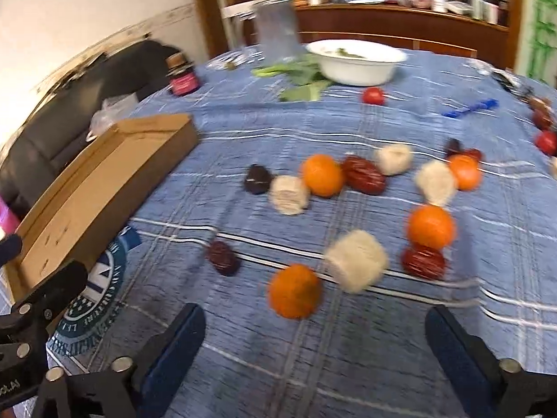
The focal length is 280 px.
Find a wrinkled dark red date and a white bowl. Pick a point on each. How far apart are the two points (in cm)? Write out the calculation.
Wrinkled dark red date: pixel (362, 175), depth ≈ 22.1 cm
White bowl: pixel (375, 67), depth ≈ 33.4 cm
Gap in the image plane ≈ 18.6 cm
Depth gap = 33.4 - 22.1 = 11.3 cm
Total distance = √(gap in the image plane² + depth gap²) = √(18.6² + 11.3²) = 21.8 cm
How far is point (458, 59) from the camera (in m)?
0.45
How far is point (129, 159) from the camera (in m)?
0.33
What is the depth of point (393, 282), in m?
0.17
